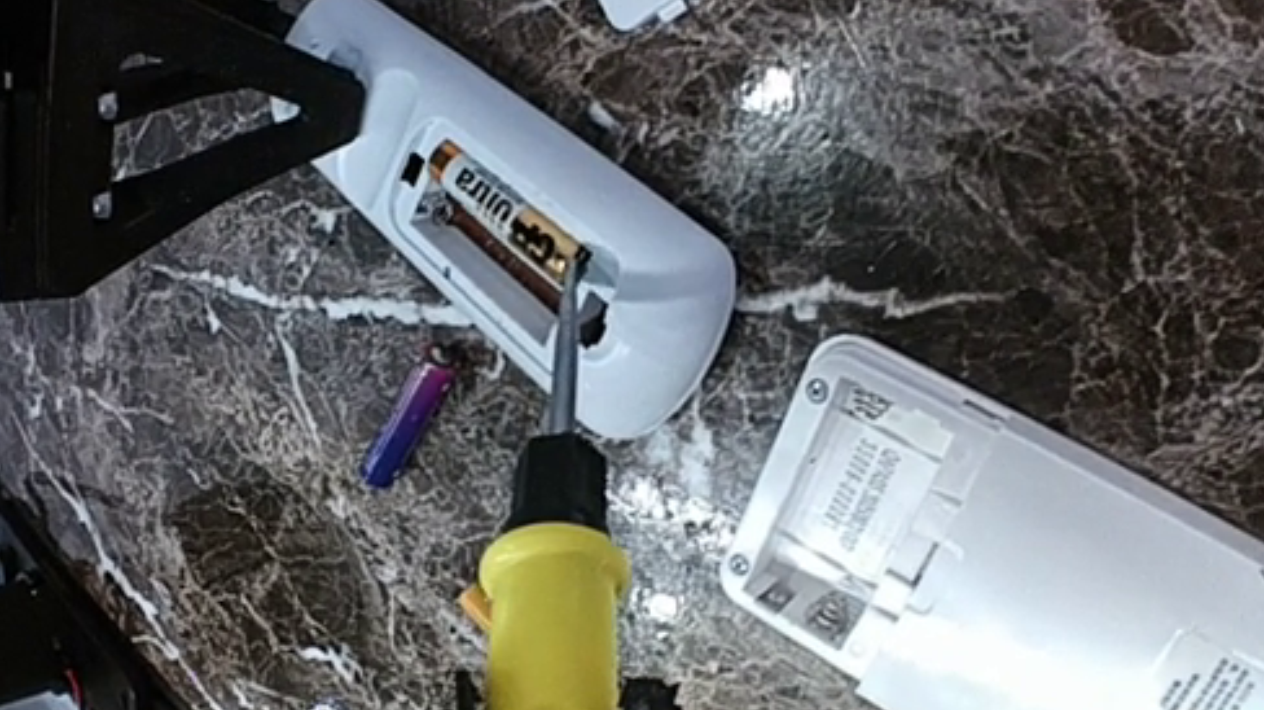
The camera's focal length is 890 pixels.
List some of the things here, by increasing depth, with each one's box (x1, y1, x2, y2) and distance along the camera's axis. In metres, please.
1. battery: [430, 140, 583, 288]; 0.169 m
2. battery: [427, 192, 562, 311]; 0.186 m
3. purple battery: [363, 345, 456, 490]; 0.209 m

